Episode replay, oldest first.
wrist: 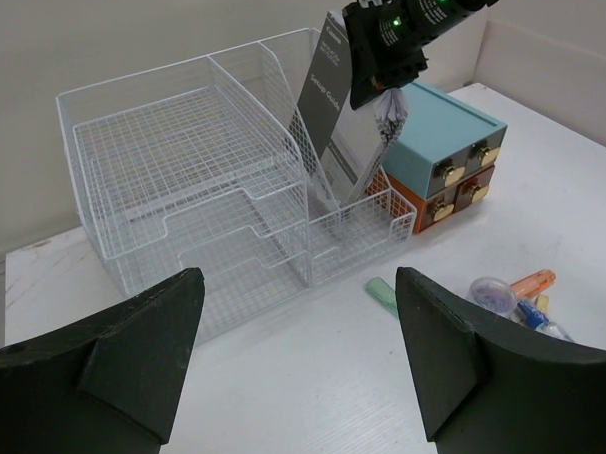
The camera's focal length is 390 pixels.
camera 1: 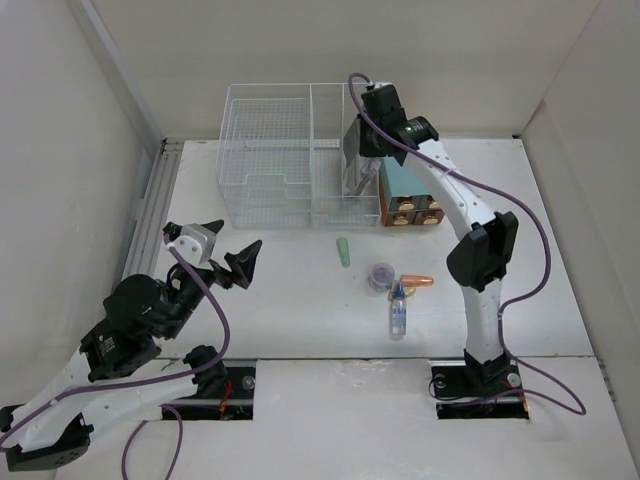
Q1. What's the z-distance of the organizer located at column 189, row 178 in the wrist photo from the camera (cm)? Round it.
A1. 75 centimeters

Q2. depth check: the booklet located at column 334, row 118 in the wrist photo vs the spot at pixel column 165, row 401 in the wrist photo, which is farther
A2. the booklet located at column 334, row 118 in the wrist photo

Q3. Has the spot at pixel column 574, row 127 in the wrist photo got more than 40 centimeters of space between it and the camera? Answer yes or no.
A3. yes

